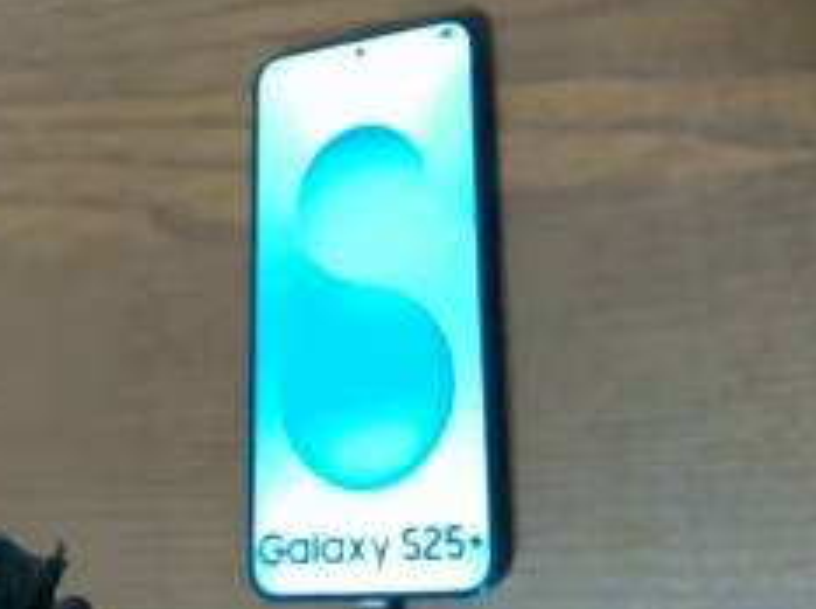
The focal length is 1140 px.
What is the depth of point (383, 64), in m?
0.331
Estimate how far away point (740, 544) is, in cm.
27.5
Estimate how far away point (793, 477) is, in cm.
27.4
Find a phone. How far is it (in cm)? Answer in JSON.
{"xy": [376, 337], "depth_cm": 31.2}
